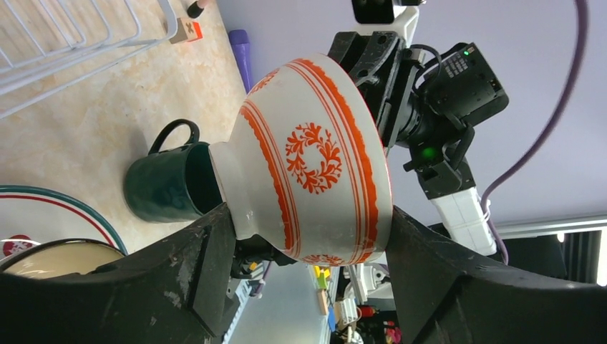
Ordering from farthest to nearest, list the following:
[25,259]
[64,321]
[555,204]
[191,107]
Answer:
[555,204] > [191,107] > [25,259] > [64,321]

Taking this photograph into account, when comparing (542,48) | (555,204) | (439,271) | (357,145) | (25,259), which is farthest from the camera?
(555,204)

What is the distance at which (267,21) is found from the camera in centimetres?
68.2

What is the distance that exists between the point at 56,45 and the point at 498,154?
2.659 ft

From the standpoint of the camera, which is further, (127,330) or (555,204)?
(555,204)

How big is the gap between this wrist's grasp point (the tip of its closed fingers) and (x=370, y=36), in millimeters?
178

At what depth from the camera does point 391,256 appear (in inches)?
5.16

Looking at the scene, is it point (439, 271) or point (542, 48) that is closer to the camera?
point (439, 271)

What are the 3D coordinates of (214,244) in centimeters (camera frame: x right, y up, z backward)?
(-3.4, -2.6, -11.2)

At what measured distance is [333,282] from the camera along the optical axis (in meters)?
1.128

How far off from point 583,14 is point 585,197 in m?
0.671

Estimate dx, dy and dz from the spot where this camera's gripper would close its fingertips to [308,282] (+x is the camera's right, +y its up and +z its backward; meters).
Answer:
(0.001, -0.299, -0.739)

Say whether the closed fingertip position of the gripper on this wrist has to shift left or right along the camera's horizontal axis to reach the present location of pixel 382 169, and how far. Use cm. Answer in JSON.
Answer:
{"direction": "right", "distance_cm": 2.9}

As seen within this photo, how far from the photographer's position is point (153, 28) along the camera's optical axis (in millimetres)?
435

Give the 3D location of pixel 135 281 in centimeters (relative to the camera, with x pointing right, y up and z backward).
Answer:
(-3.5, -2.2, -6.3)

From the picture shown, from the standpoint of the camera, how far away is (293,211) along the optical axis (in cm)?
12.4

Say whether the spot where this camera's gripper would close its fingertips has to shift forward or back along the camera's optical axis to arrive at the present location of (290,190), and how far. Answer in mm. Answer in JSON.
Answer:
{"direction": "back", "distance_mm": 27}

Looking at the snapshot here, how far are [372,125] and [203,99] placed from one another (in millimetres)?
470

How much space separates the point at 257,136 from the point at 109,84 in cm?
31.3

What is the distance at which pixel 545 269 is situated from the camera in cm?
82.7

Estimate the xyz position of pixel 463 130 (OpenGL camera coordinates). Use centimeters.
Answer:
(15.6, 4.2, -31.0)

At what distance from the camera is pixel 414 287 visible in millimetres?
103

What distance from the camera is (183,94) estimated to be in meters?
0.478

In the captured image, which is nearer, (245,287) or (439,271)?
(439,271)

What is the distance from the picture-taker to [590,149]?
25.96 inches

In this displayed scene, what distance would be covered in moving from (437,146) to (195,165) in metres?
0.284

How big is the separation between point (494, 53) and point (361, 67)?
534 millimetres
